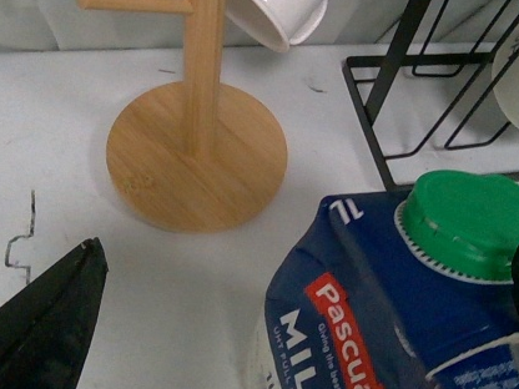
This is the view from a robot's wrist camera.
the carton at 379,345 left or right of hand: Right
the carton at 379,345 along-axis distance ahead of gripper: 0.6cm
